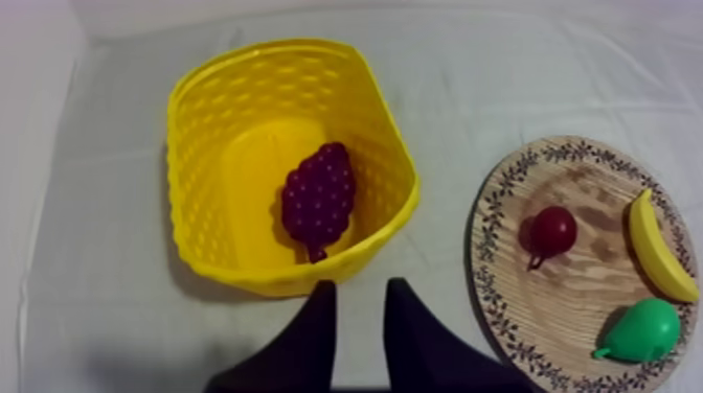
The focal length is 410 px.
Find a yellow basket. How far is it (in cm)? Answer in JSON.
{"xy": [281, 97], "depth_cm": 43.6}
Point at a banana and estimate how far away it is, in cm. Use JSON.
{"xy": [672, 280], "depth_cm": 34.4}
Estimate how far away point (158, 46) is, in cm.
52.6
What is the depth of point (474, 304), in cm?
37.5
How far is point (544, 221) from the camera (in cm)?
37.4
